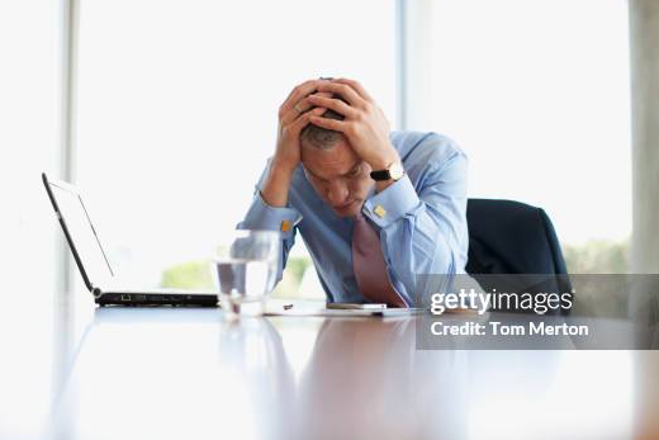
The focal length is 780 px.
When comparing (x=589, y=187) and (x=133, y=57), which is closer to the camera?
(x=589, y=187)

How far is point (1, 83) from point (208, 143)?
1369 mm

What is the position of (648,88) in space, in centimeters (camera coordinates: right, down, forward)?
(155, -64, 379)

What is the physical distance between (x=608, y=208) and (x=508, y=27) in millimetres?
1460

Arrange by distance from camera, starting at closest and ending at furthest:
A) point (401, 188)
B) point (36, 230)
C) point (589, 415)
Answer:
point (589, 415) → point (401, 188) → point (36, 230)

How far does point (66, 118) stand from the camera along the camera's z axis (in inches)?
210

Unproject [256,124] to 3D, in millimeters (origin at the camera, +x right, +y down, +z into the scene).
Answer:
(-504, -657, 5443)

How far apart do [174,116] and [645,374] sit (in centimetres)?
497

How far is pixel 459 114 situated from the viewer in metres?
5.40

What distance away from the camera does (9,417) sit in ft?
1.43

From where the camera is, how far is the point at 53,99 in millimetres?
5174

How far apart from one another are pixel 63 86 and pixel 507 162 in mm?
2973

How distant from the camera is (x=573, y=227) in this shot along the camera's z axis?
4347 mm

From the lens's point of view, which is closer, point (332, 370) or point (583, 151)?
point (332, 370)

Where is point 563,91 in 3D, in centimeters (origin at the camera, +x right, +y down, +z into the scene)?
(131, -72, 439)

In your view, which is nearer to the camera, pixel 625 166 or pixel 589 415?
pixel 589 415

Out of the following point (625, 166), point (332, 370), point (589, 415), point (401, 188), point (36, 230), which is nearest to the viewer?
point (589, 415)

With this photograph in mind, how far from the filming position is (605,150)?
4.06m

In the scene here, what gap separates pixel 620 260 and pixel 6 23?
3673 mm

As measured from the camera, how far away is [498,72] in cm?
499

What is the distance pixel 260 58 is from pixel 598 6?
238cm

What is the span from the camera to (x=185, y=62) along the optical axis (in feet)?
17.6

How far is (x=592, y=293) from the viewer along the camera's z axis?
416cm
